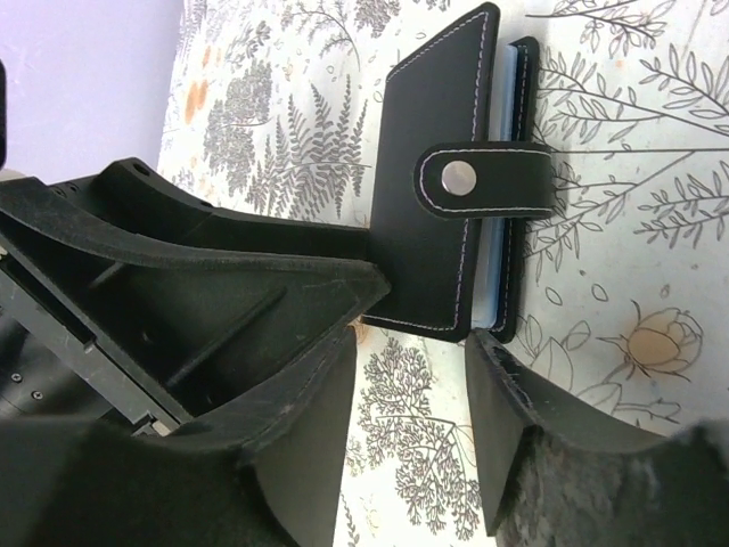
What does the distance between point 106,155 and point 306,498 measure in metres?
0.678

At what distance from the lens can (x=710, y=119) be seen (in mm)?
115

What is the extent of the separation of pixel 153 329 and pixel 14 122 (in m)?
0.573

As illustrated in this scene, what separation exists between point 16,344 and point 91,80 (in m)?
0.550

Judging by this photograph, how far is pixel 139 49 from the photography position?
64.2 cm

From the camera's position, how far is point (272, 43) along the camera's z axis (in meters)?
0.360

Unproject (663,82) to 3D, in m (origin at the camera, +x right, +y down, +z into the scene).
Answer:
(0.080, -0.051, 0.125)

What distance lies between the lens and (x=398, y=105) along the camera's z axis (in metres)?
0.189

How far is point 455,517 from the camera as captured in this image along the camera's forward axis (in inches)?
6.81

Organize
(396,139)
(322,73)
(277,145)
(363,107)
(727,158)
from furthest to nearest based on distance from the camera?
(277,145)
(322,73)
(363,107)
(396,139)
(727,158)

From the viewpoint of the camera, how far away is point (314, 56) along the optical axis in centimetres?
30.2

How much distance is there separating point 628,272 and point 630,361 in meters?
0.024

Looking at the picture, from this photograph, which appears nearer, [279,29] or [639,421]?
[639,421]

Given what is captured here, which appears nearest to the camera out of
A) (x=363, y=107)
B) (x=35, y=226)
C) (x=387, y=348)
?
(x=35, y=226)

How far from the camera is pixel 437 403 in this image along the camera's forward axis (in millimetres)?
186

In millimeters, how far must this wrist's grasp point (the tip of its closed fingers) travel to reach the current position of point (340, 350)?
33

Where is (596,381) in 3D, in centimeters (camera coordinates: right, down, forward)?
(6.6, 3.1, 13.3)

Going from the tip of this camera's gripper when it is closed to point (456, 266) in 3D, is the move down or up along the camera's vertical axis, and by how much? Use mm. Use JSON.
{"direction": "up", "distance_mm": 22}

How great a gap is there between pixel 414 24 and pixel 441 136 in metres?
0.090

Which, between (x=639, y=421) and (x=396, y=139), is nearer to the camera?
(x=639, y=421)

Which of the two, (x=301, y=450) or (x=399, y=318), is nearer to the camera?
(x=301, y=450)

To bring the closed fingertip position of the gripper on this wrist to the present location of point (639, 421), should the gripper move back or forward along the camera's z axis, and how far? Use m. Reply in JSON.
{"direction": "back", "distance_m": 0.026}

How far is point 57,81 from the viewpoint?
611 millimetres

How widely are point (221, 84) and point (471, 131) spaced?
36.6 centimetres

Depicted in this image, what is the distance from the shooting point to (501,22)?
0.579 ft

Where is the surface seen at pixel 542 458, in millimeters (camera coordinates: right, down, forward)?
(22, 23, 58)

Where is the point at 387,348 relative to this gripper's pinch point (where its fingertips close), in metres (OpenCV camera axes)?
(-0.003, 0.013, 0.066)
